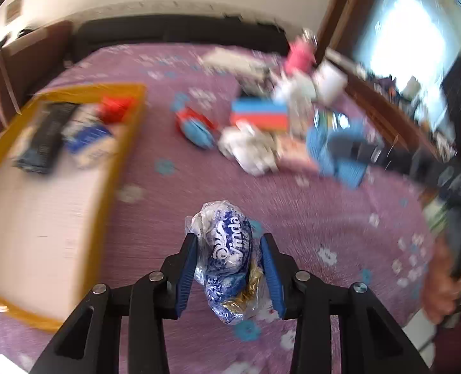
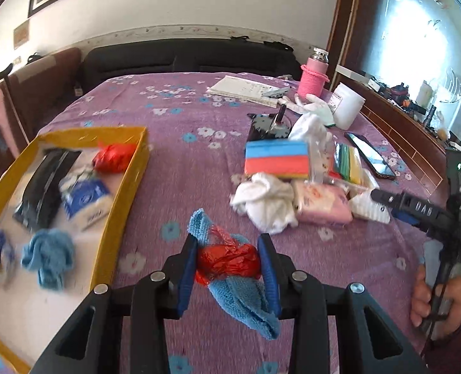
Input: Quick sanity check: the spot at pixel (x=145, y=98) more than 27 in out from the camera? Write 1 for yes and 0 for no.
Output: 0
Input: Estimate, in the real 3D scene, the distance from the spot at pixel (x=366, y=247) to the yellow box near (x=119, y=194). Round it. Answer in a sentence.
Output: In the real scene, the spot at pixel (x=366, y=247) and the yellow box near (x=119, y=194) are separated by 11 in, point to point.
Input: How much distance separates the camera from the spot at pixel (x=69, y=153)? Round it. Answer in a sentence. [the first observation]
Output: Measured from the camera, the spot at pixel (x=69, y=153) is 7 in away.
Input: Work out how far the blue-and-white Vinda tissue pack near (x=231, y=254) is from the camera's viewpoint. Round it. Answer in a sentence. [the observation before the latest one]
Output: In camera coordinates, the blue-and-white Vinda tissue pack near (x=231, y=254) has a depth of 4 in.
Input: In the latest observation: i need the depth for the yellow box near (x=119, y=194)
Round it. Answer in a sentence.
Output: The yellow box near (x=119, y=194) is at a depth of 6 in.
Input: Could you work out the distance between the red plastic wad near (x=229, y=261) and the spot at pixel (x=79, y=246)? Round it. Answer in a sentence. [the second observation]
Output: The 3D distance between the red plastic wad near (x=229, y=261) and the spot at pixel (x=79, y=246) comes to 6 in.
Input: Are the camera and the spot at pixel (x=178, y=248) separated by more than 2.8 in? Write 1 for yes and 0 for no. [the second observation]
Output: 1
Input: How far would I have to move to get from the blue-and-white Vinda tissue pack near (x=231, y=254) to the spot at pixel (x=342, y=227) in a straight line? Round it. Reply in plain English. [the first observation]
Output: Straight-line distance, the blue-and-white Vinda tissue pack near (x=231, y=254) to the spot at pixel (x=342, y=227): 7 in.
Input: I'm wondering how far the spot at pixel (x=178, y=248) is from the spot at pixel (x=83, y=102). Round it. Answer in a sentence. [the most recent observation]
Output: Measured point to point, the spot at pixel (x=83, y=102) and the spot at pixel (x=178, y=248) are 20 in apart.
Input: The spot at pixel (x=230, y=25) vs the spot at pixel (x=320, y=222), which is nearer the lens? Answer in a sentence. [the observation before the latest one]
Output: In the comparison between the spot at pixel (x=230, y=25) and the spot at pixel (x=320, y=222), the closer to the camera is the spot at pixel (x=320, y=222).
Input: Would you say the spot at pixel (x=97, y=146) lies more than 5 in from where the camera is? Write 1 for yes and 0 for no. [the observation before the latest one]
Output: 1
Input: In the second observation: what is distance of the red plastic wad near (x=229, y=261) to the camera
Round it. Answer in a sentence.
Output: By my estimate, the red plastic wad near (x=229, y=261) is 4 in from the camera.
